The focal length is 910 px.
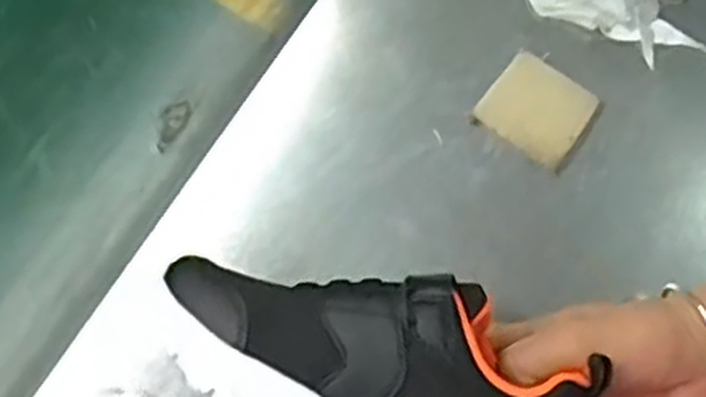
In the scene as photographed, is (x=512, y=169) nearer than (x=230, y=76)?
Yes

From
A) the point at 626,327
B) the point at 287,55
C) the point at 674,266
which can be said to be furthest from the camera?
the point at 287,55

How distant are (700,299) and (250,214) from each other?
23.5 cm

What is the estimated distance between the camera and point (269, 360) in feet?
1.27

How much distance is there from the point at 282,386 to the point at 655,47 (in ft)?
0.89

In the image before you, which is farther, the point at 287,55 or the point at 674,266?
the point at 287,55

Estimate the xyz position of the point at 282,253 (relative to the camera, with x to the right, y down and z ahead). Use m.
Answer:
(-0.036, 0.029, 0.488)

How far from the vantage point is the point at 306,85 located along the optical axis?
0.51 m

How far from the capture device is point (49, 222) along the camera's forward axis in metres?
0.53

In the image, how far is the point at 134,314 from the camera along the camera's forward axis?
463 millimetres

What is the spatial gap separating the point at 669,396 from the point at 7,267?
0.36 m

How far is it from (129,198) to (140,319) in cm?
9.3

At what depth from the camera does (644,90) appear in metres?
0.48

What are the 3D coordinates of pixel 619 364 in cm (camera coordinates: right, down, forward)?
(11.8, 7.3, 39.0)

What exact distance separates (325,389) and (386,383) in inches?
1.03

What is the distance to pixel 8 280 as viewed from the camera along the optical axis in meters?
0.53

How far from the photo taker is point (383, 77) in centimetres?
49.7

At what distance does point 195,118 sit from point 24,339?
0.497 ft

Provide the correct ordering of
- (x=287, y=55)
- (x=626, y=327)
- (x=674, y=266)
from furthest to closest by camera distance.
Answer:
1. (x=287, y=55)
2. (x=674, y=266)
3. (x=626, y=327)

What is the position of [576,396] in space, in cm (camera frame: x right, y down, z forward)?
(9.4, 8.4, 37.5)

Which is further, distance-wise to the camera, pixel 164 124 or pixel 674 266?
pixel 164 124

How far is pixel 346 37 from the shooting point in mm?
505

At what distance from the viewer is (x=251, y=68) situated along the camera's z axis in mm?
532
